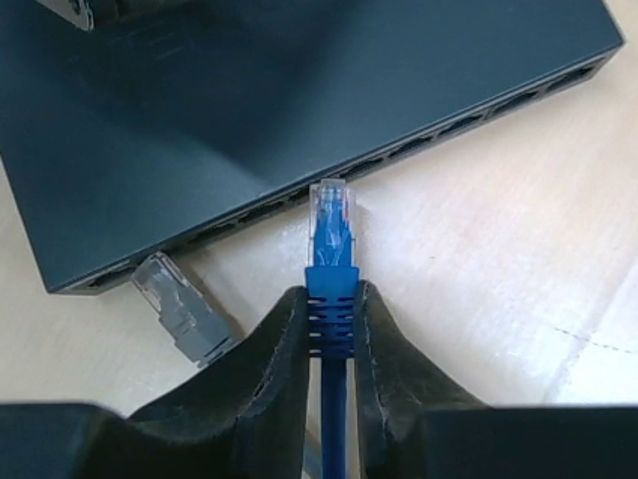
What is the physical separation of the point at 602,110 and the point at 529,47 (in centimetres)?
3.6

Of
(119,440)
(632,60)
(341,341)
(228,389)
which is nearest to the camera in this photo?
(119,440)

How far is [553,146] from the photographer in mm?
165

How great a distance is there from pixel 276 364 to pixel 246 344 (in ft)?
0.038

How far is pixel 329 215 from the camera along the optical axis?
0.148m

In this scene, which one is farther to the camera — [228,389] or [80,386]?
[80,386]

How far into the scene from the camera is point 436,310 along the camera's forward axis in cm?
16.4

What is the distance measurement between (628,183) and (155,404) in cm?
14.1

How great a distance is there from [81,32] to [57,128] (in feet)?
0.087

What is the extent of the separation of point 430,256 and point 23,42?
122 millimetres

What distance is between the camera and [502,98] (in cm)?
14.6

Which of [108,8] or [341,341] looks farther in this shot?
[341,341]

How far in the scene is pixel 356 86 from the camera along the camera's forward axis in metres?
0.147

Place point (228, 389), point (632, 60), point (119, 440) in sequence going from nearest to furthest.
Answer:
point (119, 440) → point (228, 389) → point (632, 60)

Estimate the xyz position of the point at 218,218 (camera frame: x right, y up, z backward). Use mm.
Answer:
(-25, 5, -149)

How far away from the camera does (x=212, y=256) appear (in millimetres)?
171

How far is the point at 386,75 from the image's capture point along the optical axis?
14.7cm

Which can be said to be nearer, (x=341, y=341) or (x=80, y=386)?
(x=341, y=341)

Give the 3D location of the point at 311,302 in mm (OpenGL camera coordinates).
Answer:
(-2, -15, -144)

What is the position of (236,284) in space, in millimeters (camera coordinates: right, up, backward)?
(-23, -13, -170)

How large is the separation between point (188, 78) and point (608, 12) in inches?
4.26

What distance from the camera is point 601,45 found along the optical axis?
14.4cm

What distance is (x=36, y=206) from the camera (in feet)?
0.495
